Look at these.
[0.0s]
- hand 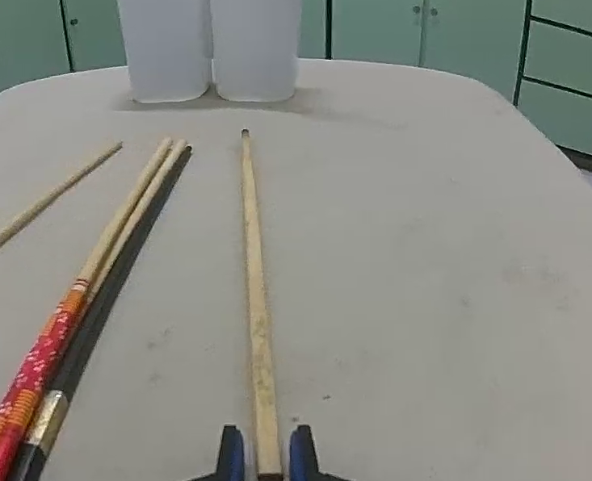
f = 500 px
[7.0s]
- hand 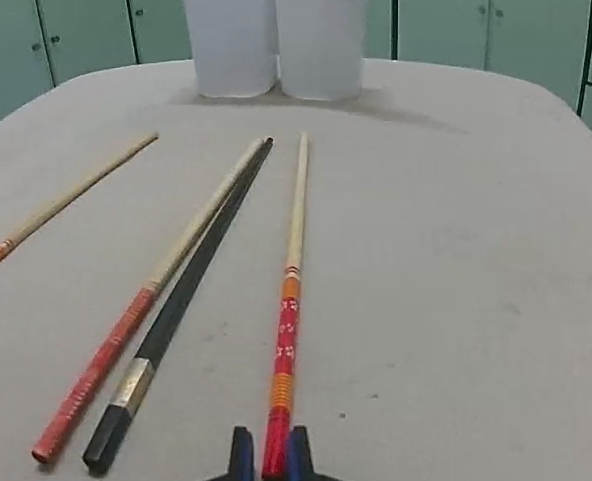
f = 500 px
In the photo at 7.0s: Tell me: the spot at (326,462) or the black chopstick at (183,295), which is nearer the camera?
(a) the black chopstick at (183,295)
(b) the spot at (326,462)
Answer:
b
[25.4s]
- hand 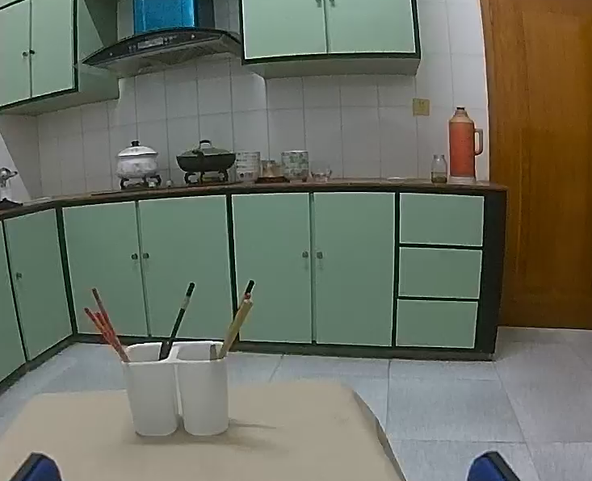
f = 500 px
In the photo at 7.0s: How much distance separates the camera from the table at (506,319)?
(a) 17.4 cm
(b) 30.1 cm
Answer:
a
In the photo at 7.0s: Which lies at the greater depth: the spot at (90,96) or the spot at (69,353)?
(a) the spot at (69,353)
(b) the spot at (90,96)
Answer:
b
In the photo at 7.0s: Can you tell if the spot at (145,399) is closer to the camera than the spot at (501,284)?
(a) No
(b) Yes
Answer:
b
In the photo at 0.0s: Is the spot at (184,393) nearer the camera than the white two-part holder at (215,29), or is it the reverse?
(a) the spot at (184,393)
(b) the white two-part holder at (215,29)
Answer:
a
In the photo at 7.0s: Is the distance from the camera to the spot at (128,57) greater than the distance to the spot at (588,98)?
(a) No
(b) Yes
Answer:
b
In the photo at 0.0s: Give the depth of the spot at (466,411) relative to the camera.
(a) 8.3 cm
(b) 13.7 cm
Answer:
b
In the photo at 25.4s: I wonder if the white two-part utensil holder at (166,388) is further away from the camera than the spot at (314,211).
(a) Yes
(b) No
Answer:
b
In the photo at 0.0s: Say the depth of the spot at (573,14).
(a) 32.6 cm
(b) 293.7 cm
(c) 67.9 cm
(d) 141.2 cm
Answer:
d
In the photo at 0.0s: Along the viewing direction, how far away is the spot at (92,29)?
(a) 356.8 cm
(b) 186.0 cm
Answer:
b
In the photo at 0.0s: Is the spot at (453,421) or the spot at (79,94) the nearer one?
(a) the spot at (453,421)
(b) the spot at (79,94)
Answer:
a
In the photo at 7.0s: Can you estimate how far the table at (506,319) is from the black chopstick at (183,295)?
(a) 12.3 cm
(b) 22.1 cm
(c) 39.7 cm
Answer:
a
